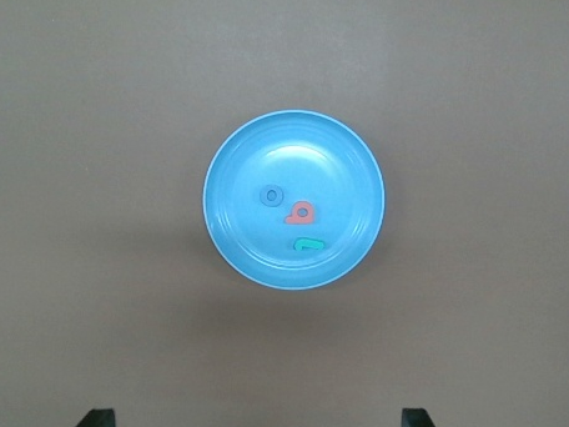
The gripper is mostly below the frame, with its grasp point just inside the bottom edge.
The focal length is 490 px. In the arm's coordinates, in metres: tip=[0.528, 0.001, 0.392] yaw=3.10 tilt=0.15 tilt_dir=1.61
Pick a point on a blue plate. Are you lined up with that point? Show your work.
Blue plate: at (293, 186)
Where the gripper would land: (276, 208)
Offset right in the image ≈ 0.020 m
Offset up in the image ≈ 0.024 m
Image right, in the arm's axes = (cos(yaw), sin(yaw)) = (cos(3.10), sin(3.10)) = (-0.999, 0.042)
Image up, in the arm's axes = (-sin(yaw), cos(yaw)) = (-0.042, -0.999)
Move = offset right * image right + offset up * image up = 0.020 * (-0.999, 0.042) + 0.024 * (-0.042, -0.999) = (-0.021, -0.023) m
New position = tip + move = (0.528, 0.001) + (-0.021, -0.023) = (0.507, -0.022) m
Length of the move = sqrt((-0.021)^2 + (-0.023)^2) = 0.031 m
Lined up (within 0.02 m)? 0.031 >= 0.02, so no
